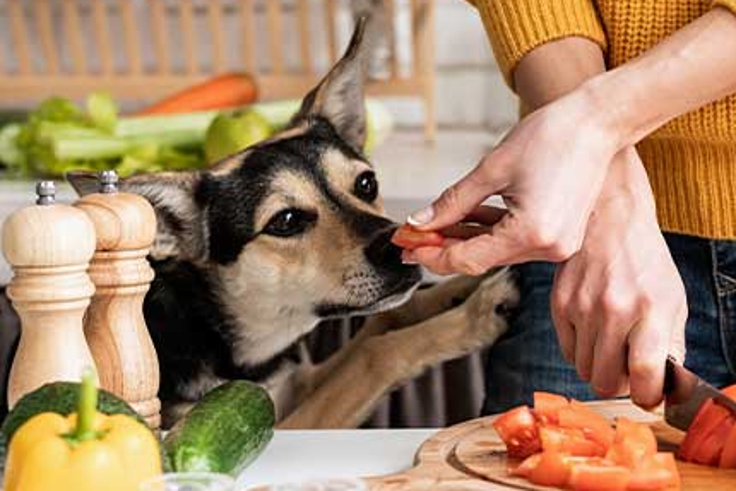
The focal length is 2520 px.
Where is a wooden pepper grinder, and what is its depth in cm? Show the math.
Pixel: (122, 296)
Endpoints: (112, 170), (149, 423)
Apparent size = sqrt((149 - 112)^2 + (423 - 170)^2) = 256 px
Real size: about 15.8 cm
Distance = focal length * real size / apparent size = 2520 * 15.8 / 256 = 155.5 cm
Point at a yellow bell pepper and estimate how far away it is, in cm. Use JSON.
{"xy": [77, 490], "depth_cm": 134.1}
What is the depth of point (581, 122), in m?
1.583
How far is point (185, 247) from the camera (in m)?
2.060
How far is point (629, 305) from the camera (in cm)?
160.5
